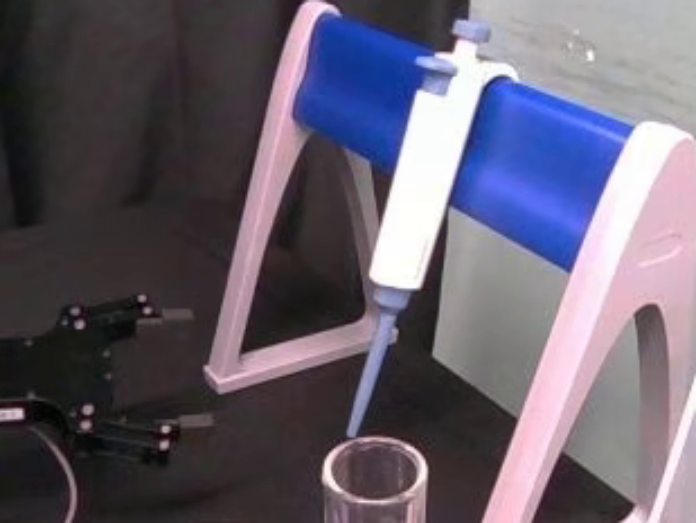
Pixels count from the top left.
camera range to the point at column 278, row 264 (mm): 855
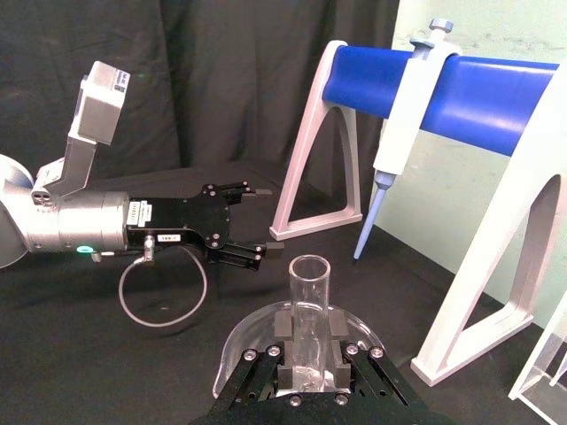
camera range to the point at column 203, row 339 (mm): 355
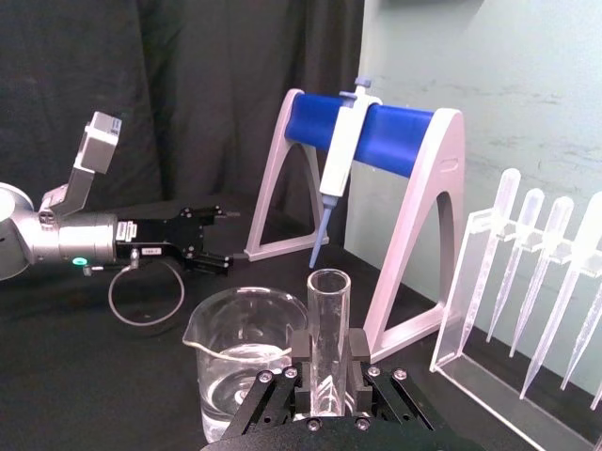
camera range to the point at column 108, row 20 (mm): 674
